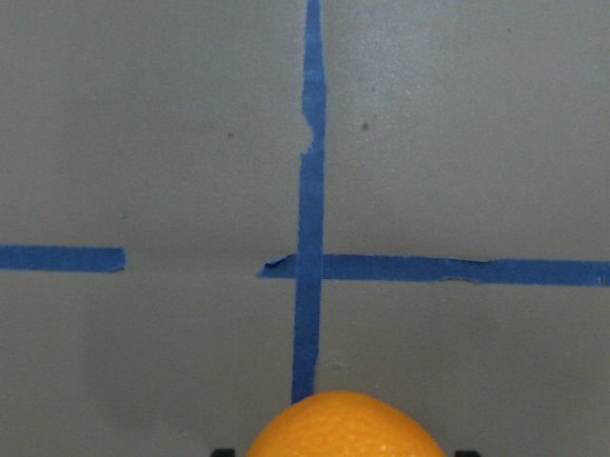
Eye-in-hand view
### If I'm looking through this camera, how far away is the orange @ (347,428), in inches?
approx. 5.1 in

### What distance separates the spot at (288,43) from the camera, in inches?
approx. 7.3 in

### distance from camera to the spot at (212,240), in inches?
approx. 6.9 in

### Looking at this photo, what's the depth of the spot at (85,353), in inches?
approx. 6.7 in

